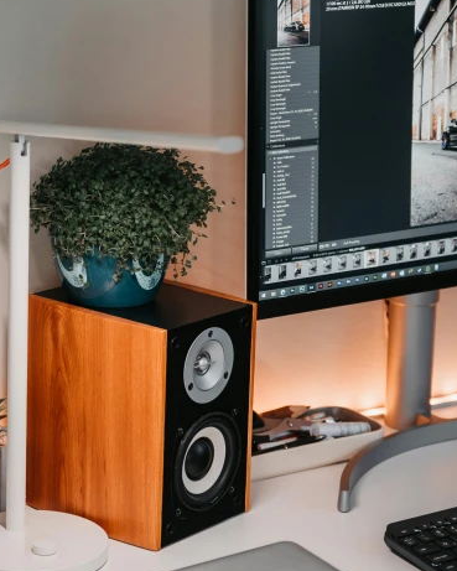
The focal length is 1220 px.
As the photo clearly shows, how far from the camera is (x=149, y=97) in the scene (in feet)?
4.74

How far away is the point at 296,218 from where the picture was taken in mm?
1351

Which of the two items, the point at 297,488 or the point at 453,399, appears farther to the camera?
the point at 453,399

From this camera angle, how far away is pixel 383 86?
138 centimetres

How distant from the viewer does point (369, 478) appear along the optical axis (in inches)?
56.3

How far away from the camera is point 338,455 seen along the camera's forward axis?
1471 millimetres

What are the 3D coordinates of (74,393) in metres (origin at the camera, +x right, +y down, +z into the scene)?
(-0.16, 0.11, 1.27)

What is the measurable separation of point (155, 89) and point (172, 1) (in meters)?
0.10

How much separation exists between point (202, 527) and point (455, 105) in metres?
0.57

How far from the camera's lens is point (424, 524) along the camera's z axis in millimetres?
1254

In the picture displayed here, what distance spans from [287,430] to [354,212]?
0.94 feet

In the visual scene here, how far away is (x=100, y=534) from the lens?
1229 mm

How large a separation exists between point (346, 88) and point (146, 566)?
1.84 feet

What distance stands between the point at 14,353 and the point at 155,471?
0.18 m

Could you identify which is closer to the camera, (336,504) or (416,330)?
(336,504)

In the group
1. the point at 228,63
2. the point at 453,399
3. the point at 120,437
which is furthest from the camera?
the point at 453,399

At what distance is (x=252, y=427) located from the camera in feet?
4.38

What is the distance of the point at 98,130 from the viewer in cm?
108

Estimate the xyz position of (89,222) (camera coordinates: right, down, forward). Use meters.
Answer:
(-0.14, -0.06, 1.24)

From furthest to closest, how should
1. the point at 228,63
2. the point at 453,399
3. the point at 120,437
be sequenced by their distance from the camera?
the point at 453,399 > the point at 228,63 > the point at 120,437

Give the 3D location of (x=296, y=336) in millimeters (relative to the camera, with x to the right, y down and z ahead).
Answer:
(91, 68, 1631)

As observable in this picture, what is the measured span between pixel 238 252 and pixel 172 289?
0.70 ft
